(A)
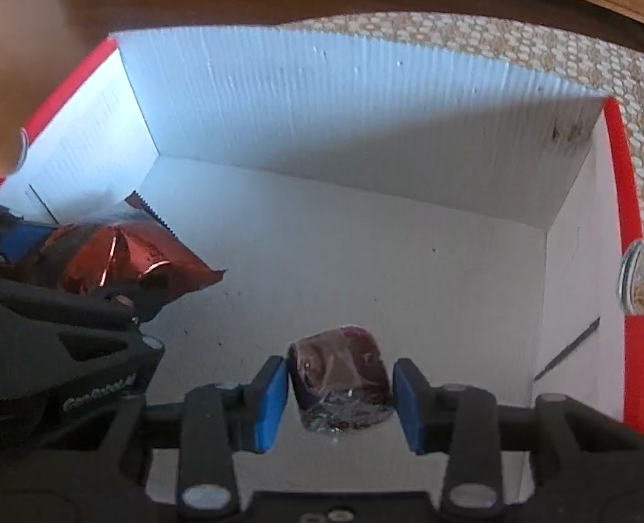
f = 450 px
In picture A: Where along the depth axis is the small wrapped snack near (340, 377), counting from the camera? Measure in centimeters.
Approx. 13.4 cm.
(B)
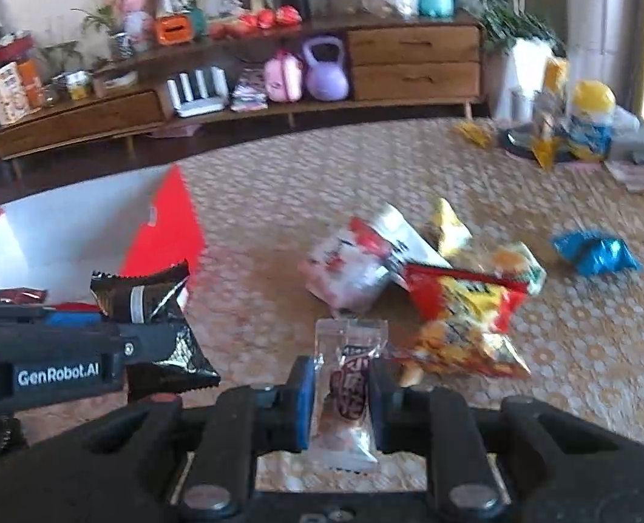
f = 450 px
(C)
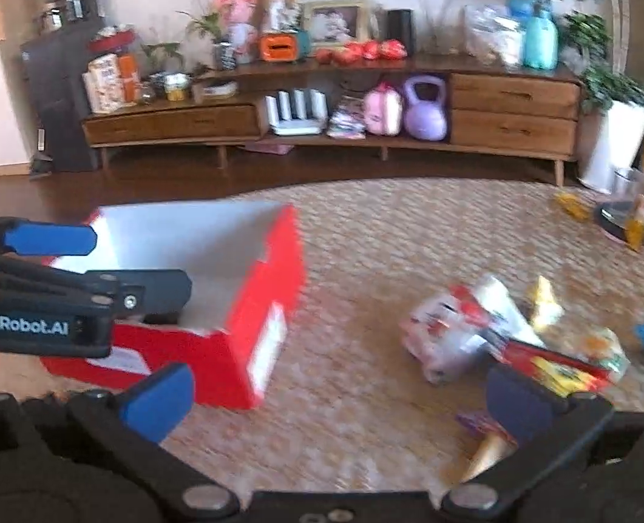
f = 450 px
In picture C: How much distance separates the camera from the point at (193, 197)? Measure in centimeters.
Approx. 195.1 cm.
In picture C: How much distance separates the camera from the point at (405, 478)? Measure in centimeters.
Approx. 32.7 cm.
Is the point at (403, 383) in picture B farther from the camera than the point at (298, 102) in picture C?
No.
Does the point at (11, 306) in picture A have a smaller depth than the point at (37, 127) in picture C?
Yes.
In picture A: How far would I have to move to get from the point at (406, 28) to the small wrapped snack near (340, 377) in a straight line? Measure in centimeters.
Approx. 36.9 cm.
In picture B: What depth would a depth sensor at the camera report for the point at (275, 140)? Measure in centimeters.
Approx. 73.7 cm.
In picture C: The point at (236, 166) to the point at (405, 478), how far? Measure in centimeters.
Approx. 201.1 cm.
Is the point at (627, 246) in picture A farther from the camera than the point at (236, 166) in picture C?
No.
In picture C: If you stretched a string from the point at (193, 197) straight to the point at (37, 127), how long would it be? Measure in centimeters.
Approx. 167.2 cm.
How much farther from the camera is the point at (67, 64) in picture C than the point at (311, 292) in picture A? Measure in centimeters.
183.6 cm.
